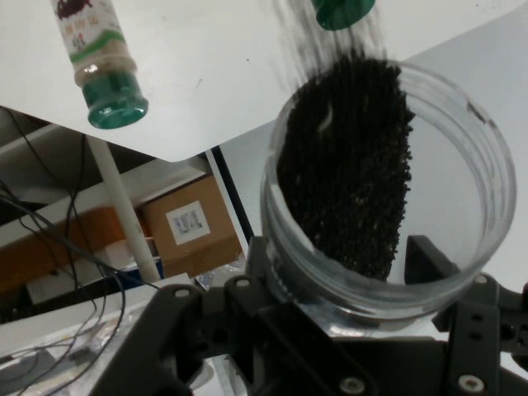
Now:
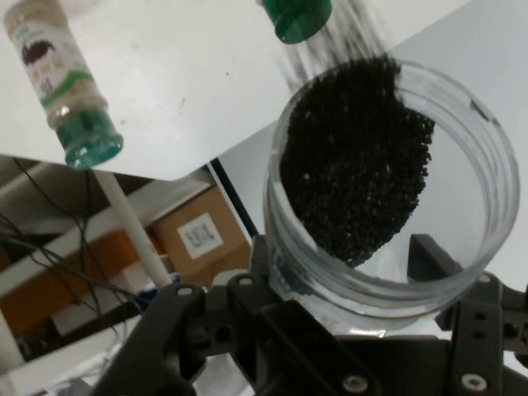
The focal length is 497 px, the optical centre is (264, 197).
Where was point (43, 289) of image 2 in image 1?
[23, 256]
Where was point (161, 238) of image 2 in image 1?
[148, 220]
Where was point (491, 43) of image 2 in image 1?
[503, 69]
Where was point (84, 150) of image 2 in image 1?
[109, 110]
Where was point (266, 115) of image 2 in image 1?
[275, 109]
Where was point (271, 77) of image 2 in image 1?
[288, 71]
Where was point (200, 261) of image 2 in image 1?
[185, 248]
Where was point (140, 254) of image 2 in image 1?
[126, 233]
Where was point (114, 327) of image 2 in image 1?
[94, 301]
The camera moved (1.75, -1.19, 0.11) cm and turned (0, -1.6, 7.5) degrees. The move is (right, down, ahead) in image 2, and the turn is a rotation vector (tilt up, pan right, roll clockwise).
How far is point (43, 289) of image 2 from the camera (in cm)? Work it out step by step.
In image 1: (23, 256)
Lens distortion: small
With the camera's turn undone = (23, 256) rotated by (0, 1.6, -7.5) degrees = (49, 285)
Shift in x = 49 - 43 = 6 px, too small to triangulate
Estimated depth ~ 133.4 cm
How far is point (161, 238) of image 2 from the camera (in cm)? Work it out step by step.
In image 1: (148, 220)
Lens distortion: small
With the camera's turn undone = (148, 220) rotated by (0, 1.6, -7.5) degrees = (166, 234)
Shift in x = 166 - 161 = 5 px, too small to triangulate
Estimated depth ~ 140.1 cm
